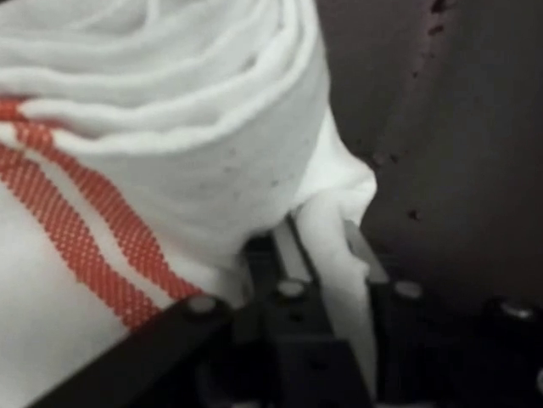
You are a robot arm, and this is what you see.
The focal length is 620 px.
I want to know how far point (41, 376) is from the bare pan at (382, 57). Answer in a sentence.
It comes to 11.9cm.
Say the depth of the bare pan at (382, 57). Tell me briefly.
About 16.8cm from the camera.
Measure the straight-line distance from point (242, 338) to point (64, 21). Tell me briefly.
roughly 8.0cm
